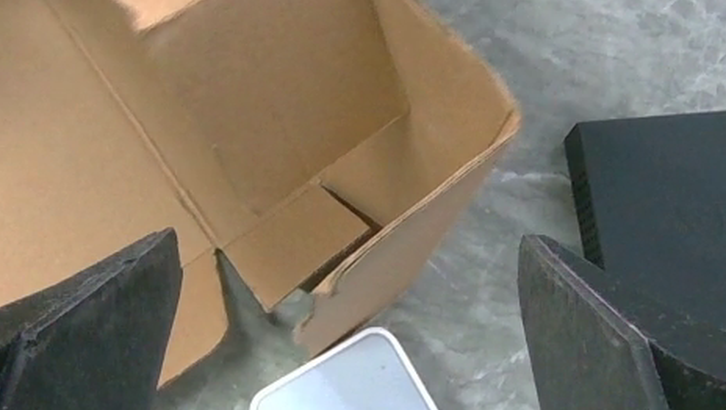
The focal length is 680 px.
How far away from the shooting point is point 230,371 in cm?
31.3

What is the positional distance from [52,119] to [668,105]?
31.2cm

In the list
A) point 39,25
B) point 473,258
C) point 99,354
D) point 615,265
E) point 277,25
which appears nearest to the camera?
point 99,354

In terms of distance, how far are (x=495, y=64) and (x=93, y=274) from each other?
27.1 centimetres

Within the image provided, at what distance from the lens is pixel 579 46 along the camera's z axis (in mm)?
349

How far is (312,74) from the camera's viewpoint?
0.194 m

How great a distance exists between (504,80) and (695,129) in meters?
0.094

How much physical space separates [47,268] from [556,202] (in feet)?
0.798

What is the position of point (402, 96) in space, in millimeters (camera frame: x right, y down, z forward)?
(13, -35, 215)

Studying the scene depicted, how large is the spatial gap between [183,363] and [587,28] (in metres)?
0.258

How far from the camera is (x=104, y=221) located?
1.067 ft

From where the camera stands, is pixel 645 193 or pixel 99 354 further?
pixel 645 193

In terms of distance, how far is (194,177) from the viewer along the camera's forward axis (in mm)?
327

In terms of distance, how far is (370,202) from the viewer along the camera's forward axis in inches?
11.54

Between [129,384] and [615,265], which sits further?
[615,265]

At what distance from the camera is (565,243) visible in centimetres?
32.5

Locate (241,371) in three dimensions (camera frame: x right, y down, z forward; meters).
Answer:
(-0.055, 0.075, 0.313)

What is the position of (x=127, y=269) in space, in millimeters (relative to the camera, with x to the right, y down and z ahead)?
(-41, 11, 121)

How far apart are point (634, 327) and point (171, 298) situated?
3.76 inches

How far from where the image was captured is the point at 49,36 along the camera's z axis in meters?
0.352

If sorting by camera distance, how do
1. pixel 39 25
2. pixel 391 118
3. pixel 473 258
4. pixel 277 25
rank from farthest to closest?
pixel 39 25
pixel 473 258
pixel 391 118
pixel 277 25

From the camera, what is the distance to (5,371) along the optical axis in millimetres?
82
